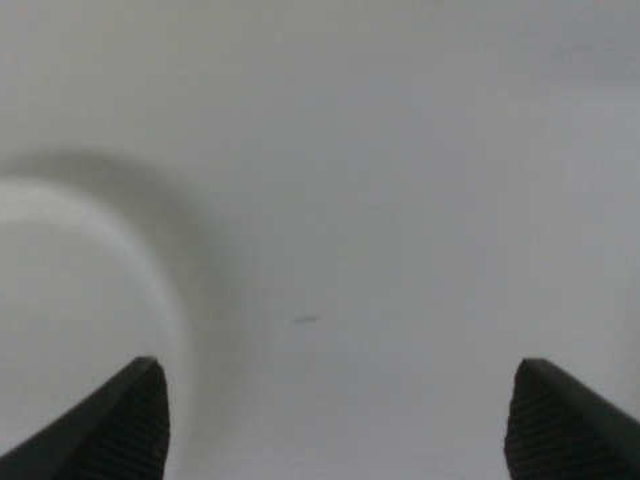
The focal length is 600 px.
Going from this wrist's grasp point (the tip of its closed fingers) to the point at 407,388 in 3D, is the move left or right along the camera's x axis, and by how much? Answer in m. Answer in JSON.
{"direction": "right", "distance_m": 0.033}

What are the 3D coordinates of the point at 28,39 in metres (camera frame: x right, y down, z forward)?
(-0.140, -0.097, 0.287)

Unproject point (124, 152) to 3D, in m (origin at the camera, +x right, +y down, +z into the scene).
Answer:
(-0.090, -0.040, 0.275)

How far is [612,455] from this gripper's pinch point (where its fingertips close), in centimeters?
5.1

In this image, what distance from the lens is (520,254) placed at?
0.814ft

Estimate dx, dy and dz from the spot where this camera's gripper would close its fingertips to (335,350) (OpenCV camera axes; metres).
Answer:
(0.004, 0.014, 0.134)

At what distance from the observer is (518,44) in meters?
0.26

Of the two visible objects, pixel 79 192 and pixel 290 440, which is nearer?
pixel 290 440

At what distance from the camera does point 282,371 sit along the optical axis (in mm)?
255

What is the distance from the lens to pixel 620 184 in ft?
0.81

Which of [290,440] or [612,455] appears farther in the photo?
[290,440]

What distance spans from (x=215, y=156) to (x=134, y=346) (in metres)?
0.09

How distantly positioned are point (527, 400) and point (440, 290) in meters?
0.14

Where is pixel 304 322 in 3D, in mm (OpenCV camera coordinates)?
(-7, 35, 256)

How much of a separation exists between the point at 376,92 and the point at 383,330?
102mm

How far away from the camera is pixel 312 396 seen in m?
0.25

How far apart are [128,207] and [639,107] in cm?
22.0

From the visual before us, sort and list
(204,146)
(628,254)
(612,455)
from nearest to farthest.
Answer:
(612,455), (628,254), (204,146)

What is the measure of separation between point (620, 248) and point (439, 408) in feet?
0.31

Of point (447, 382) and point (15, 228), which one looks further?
point (15, 228)

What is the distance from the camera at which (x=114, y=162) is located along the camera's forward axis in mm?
275

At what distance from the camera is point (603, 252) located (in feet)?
0.80

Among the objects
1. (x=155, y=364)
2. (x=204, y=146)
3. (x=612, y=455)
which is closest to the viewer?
(x=612, y=455)

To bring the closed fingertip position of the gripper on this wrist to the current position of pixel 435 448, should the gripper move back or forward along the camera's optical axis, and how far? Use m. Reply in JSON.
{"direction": "forward", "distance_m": 0.124}

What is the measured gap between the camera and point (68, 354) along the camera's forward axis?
0.26 m

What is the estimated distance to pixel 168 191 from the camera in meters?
0.27

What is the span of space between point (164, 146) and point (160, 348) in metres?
0.09
